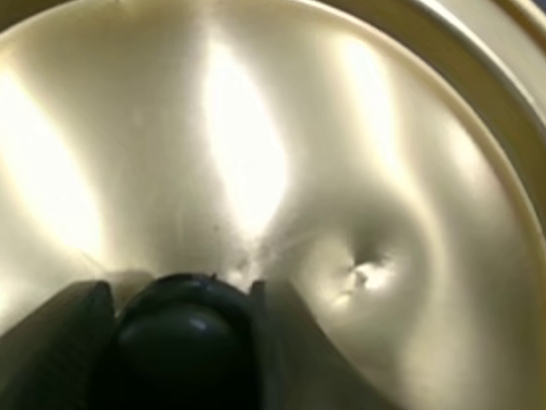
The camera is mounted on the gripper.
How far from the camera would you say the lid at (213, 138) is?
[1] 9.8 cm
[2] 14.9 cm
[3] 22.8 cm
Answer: [2]
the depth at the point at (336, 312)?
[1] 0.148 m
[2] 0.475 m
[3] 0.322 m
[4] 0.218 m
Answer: [1]
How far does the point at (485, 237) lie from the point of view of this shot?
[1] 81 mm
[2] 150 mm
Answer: [2]
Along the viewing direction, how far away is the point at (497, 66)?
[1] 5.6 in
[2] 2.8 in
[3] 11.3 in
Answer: [1]
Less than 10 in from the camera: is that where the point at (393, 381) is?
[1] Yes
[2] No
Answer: [1]
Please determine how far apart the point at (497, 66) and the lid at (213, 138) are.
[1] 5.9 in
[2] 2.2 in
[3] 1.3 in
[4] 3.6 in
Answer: [2]
